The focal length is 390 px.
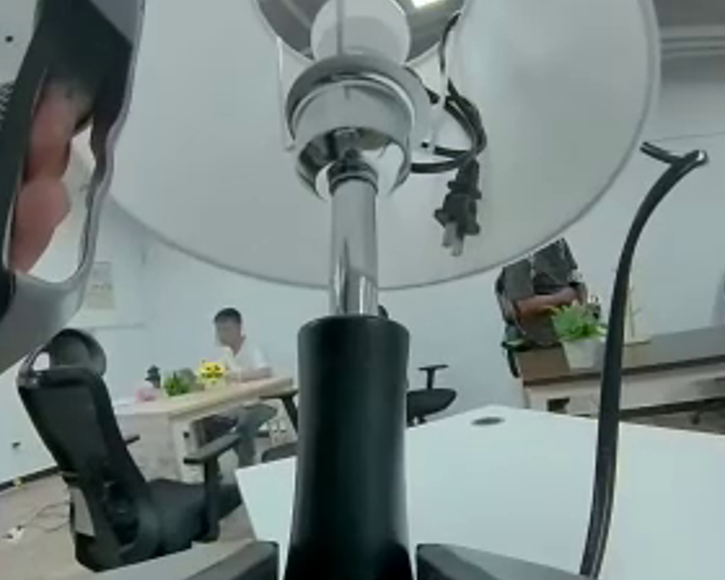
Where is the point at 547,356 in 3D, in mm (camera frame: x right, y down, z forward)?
(787, 262, 1559)

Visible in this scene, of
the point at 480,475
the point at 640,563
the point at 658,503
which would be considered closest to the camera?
the point at 640,563

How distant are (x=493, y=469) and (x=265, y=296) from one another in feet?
12.193

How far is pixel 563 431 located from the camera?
609 millimetres

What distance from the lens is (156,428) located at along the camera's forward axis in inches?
59.30

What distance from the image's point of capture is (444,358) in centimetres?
333.1

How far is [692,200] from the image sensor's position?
8.512ft

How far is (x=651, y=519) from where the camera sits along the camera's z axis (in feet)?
0.971

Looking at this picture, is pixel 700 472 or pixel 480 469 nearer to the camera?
pixel 700 472

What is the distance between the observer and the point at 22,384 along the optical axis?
36.49 inches

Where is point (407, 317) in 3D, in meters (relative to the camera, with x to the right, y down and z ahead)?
(0.406, 0.238, 3.484)

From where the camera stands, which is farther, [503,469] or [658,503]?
[503,469]

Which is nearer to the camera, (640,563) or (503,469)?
(640,563)

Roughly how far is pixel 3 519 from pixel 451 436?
332.8 centimetres

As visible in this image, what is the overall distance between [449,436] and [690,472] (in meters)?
0.417

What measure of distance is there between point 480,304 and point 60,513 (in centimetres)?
365.1

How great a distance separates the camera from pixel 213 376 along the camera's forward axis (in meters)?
2.212

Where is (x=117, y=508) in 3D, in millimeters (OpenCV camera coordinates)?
(-745, 640, 939)

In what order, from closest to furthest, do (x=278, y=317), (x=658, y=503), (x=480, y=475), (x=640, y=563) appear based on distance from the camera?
(x=640, y=563) < (x=658, y=503) < (x=480, y=475) < (x=278, y=317)

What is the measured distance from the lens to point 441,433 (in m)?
0.728

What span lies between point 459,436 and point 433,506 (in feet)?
0.941

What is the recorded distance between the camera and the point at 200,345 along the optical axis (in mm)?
4308

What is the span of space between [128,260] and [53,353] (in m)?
4.024
